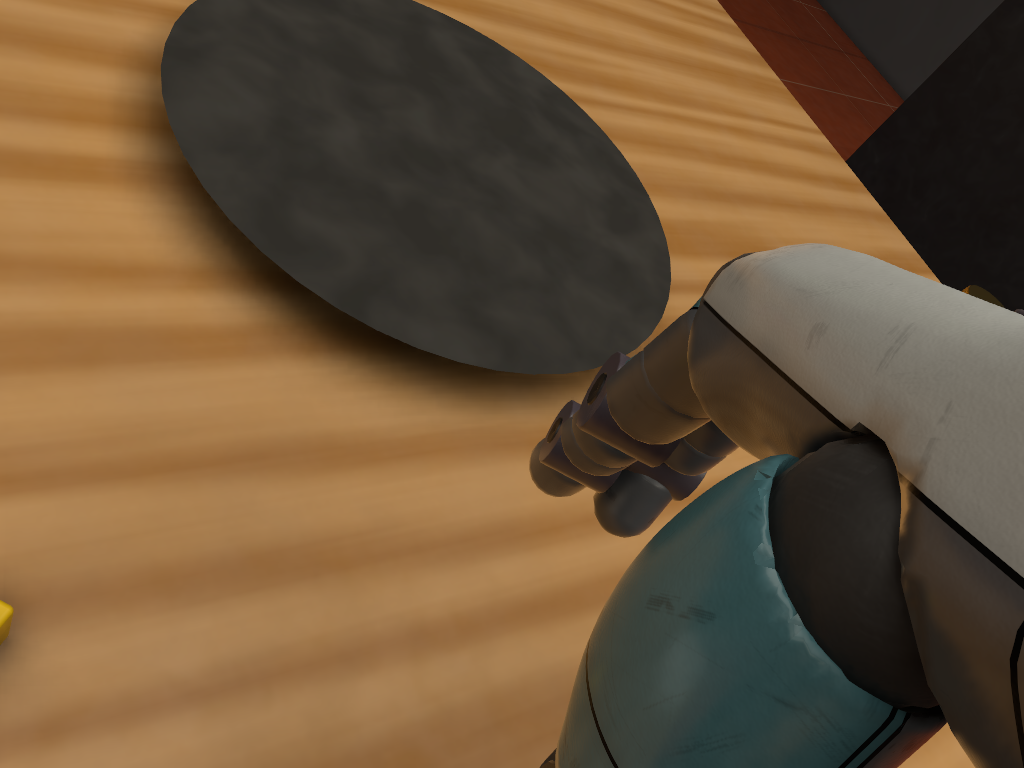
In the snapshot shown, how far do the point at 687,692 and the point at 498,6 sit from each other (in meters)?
0.721

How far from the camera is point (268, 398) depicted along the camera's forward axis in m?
0.380

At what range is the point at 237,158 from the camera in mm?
415

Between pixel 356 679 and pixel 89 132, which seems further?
pixel 89 132

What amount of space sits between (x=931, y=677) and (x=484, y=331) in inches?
13.98

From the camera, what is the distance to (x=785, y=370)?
0.115 metres

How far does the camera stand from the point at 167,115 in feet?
1.342

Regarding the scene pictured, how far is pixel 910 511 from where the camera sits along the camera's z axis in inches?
3.35

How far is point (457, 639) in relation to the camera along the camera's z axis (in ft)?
1.166

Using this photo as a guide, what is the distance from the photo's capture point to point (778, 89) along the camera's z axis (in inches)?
37.26

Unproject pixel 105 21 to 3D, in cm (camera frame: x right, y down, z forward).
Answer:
(-22.4, -20.0, 47.3)

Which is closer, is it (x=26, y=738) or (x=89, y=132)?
(x=26, y=738)

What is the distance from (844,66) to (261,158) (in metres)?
3.972

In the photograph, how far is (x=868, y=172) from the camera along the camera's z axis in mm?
1230

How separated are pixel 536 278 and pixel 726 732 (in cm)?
39.3

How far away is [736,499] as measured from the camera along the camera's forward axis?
0.329ft

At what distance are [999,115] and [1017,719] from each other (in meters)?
1.227

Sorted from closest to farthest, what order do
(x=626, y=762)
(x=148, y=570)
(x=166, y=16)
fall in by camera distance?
(x=626, y=762) → (x=148, y=570) → (x=166, y=16)

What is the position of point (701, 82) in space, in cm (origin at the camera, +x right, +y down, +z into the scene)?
(18.7, -29.8, 84.8)

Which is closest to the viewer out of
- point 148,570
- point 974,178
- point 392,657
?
point 148,570

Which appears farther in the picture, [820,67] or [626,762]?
[820,67]

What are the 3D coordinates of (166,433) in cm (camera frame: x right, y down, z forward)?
(-13.9, 2.0, 34.6)

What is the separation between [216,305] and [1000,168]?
105.8cm
